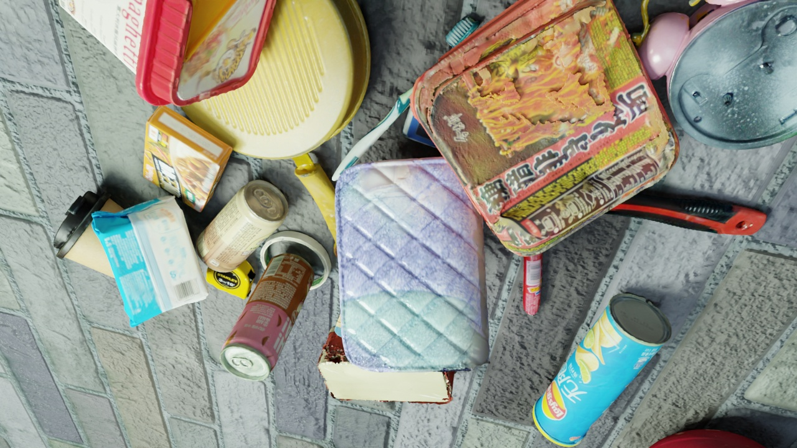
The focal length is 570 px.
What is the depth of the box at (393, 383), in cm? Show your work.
Opposite edges: (320, 356), (449, 402)
Actual span across the view ≈ 17.6 cm
Span in the image = √((449 - 320)² + (402 - 356)²) = 137 px
Depth = focal length · actual span / span in the image = 570 · 17.6 / 137 = 73.2 cm
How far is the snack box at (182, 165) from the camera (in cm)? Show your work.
Opposite edges: (146, 122), (224, 170)
Actual span across the view ≈ 9.4 cm
Span in the image = √((224 - 146)² + (170 - 122)²) = 92 px
Depth = focal length · actual span / span in the image = 570 · 9.4 / 92 = 58.2 cm
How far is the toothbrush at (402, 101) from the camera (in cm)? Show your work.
Opposite edges: (474, 16), (335, 180)
Actual span across the view ≈ 19.1 cm
Span in the image = √((474 - 335)² + (180 - 16)²) = 215 px
Depth = focal length · actual span / span in the image = 570 · 19.1 / 215 = 50.6 cm
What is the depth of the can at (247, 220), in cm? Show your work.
Opposite edges: (278, 189), (204, 263)
Actual span across the view ≈ 11.8 cm
Span in the image = √((278 - 204)² + (263 - 189)²) = 105 px
Depth = focal length · actual span / span in the image = 570 · 11.8 / 105 = 64.1 cm
